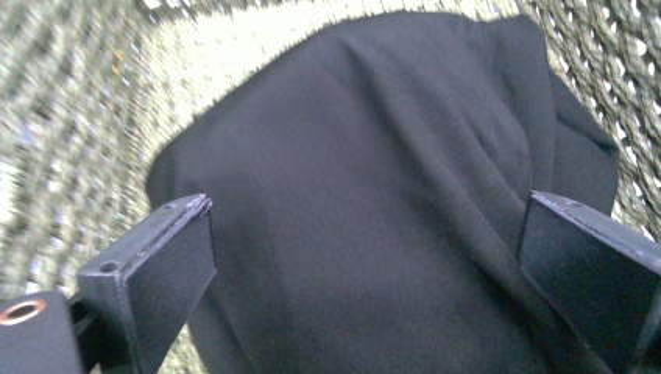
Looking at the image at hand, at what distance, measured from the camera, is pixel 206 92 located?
0.689 ft

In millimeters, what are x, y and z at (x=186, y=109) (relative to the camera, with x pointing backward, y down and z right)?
(-206, -47, -89)

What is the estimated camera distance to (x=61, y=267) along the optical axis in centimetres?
13.6

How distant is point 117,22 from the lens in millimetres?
198

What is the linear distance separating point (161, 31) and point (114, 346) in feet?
0.75

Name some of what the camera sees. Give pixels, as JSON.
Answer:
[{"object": "black garment", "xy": [367, 178]}]

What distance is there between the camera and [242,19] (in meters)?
0.23

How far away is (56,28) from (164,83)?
64mm

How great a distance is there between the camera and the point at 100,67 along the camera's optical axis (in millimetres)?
181

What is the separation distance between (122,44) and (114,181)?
0.09 m

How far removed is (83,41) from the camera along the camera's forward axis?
0.17 m

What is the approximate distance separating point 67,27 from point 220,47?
0.08 metres

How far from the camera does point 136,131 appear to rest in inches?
7.95

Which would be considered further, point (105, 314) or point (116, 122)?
point (116, 122)

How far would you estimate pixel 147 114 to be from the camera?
8.13 inches

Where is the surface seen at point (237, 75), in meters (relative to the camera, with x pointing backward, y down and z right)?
(-0.213, -0.070, -0.059)
